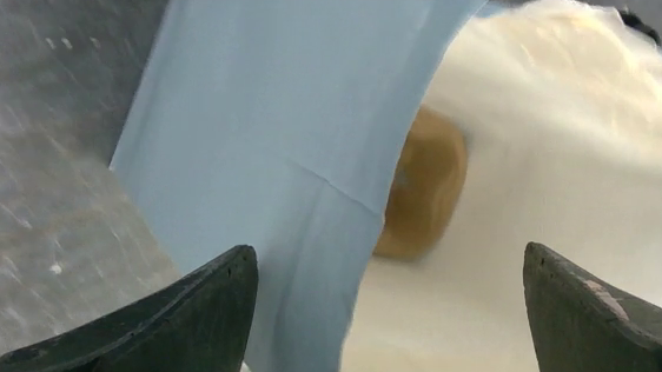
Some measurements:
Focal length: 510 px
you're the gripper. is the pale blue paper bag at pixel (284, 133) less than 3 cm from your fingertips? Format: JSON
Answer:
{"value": false}
